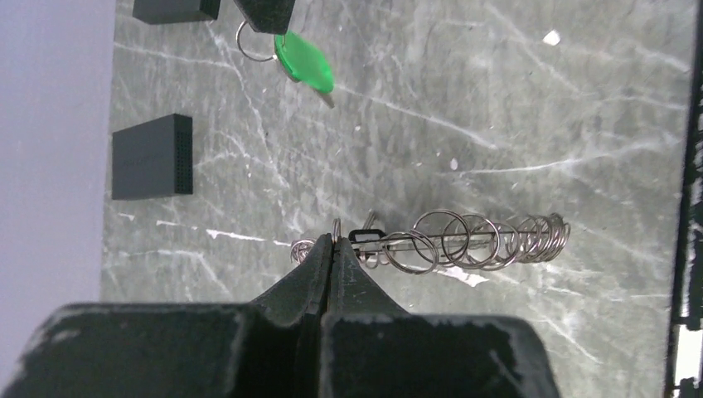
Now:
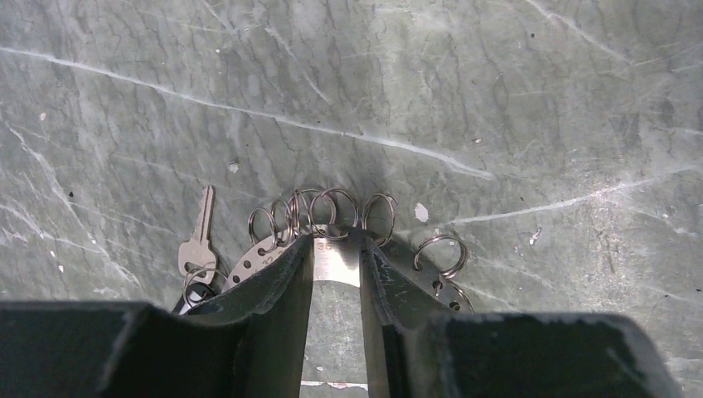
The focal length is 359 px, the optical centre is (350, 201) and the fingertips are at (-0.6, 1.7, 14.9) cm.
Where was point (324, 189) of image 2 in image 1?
[403, 145]
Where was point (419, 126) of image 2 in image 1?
[461, 116]
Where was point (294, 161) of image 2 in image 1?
[391, 128]
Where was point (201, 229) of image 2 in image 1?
[332, 160]
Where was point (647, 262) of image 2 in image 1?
[576, 207]
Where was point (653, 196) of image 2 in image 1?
[584, 169]
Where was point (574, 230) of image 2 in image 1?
[537, 184]
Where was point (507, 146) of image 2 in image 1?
[507, 132]
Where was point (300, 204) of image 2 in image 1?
[389, 151]
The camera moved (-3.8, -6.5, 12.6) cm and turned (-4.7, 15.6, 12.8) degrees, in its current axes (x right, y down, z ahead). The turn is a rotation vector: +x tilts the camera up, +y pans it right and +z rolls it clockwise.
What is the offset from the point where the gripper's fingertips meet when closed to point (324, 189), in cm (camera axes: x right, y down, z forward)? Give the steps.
In image 1: (403, 145)
Lens distortion: small
Corrected for the turn = (403, 145) rotated by (4.7, -15.6, -12.8) degrees = (288, 115)
Disparity in y = 115 − 189 = -74 px
Pixels from centre = 115 − 201 = -86 px
Depth = (focal length × move down − pixels from centre × move ahead) / disparity = (359 × (-6.5) − (-86) × 12.6) / (-74) = (-2333.5 − (-1083.6)) / (-74) = -1249.9 / (-74) = 16.9 cm
Right of the camera = (x − centre x) × depth / focal length = (324 − 350) × 16.9 / 359 = -1.2 cm
Down from the camera = (y − centre y) × depth / focal length = (189 − 201) × 16.9 / 359 = -0.6 cm
Offset = (right, down, depth) − fingertips = (-1.2, -0.6, 16.9) − (-0.6, 1.7, 14.9) = (-0.6, -2.3, 2.0) cm
Would closing now pinch that exact spot? no
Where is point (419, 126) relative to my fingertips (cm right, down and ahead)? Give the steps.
In image 1: (461, 116)
Lens distortion: small
Corrected for the turn = (461, 116) rotated by (4.7, -15.6, -12.8) degrees = (338, 77)
Disparity in x = 338 − 419 = -81 px
Pixels from centre = 338 − 350 = -12 px
Depth = (focal length × move right − pixels from centre × move ahead) / disparity = (359 × (-3.8) − (-12) × 12.6) / (-81) = (-1364.2 − (-151.2)) / (-81) = -1213 / (-81) = 15.0 cm
Right of the camera = (x − centre x) × depth / focal length = (419 − 350) × 15.0 / 359 = 2.9 cm
Down from the camera = (y − centre y) × depth / focal length = (126 − 201) × 15.0 / 359 = -3.1 cm
Offset = (right, down, depth) − fingertips = (2.9, -3.1, 15.0) − (-0.6, 1.7, 14.9) = (3.5, -4.8, 0.1) cm
Would closing now pinch that exact spot? no
